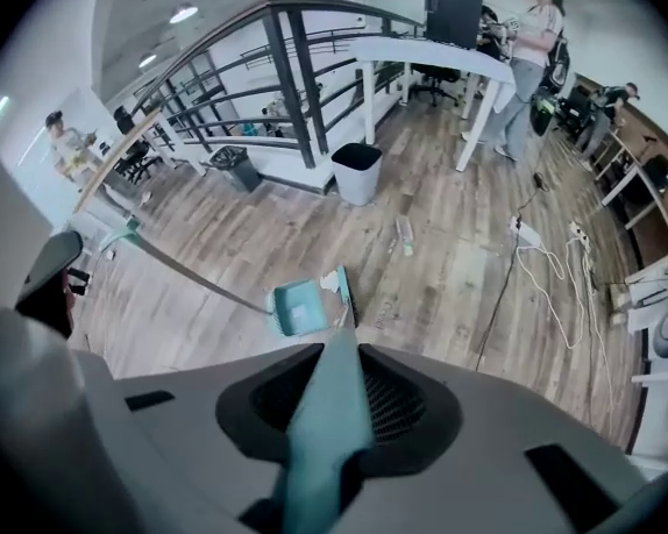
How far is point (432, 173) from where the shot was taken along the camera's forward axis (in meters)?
1.004

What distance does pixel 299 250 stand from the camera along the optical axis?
0.921 m

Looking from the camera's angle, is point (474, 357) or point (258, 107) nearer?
point (474, 357)

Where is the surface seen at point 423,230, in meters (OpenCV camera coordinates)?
(0.475, -0.191, 0.861)

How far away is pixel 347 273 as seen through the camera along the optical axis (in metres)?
0.837

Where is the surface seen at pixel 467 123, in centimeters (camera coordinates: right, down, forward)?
(139.3, -150.7, 123.3)

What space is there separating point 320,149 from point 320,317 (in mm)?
1024

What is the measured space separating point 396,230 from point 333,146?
2.537ft

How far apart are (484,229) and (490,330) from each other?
0.568 metres

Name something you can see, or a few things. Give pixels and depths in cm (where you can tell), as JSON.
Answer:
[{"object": "bin", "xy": [357, 171], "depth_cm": 72.5}, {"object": "teal broom handle", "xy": [328, 428]}, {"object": "dustpan", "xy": [298, 310], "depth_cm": 80.5}]

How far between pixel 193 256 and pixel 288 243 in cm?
71.0

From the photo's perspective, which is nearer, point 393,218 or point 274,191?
point 393,218

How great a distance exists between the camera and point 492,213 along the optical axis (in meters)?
0.835

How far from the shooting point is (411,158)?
3.552 ft

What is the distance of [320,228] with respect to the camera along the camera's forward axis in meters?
0.953

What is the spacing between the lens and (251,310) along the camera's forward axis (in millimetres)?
839

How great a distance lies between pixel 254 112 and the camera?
398.0 centimetres

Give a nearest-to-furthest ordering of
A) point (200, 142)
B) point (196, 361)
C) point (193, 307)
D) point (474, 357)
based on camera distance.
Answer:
point (474, 357) < point (196, 361) < point (193, 307) < point (200, 142)
